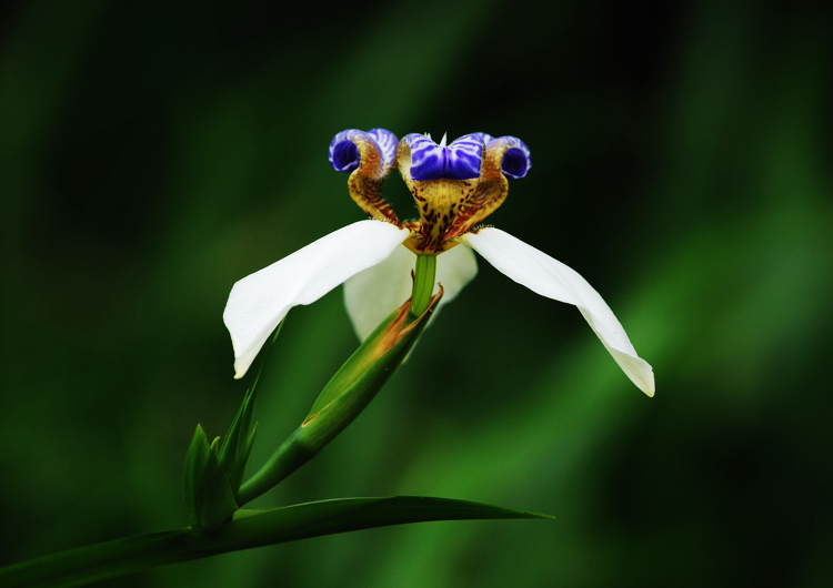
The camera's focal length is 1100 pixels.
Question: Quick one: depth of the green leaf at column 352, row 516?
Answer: 7.6 in

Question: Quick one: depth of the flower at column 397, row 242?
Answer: 8.0 in

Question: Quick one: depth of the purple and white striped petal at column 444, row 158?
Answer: 8.6 in

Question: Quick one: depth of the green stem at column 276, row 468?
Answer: 7.8 in

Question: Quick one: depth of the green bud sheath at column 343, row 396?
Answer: 7.8 in

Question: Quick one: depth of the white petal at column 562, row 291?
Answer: 7.5 in

